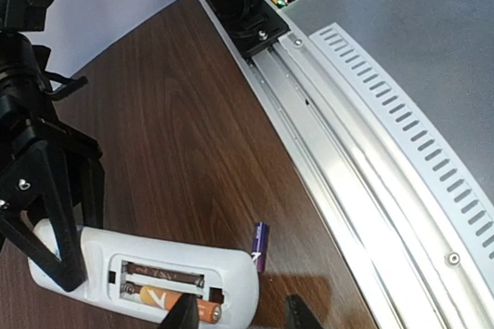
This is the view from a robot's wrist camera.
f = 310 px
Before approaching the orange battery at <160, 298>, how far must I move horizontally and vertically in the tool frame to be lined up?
left by 1.6 in; down by 1.6 in
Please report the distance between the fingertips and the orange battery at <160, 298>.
~2.6 in
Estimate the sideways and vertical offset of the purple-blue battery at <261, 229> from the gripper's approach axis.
right by 0.7 in; down by 3.4 in
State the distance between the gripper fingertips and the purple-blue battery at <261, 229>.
~6.7 in
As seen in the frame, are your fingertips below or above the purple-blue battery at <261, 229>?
below
